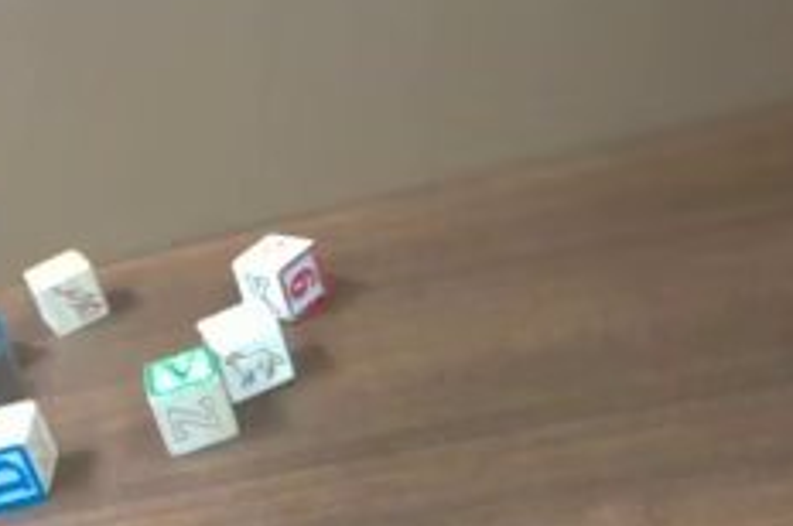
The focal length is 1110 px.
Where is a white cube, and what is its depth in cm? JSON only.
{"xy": [240, 333], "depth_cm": 47.7}
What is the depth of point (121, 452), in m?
0.471
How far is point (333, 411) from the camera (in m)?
0.456
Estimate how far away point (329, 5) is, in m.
0.589
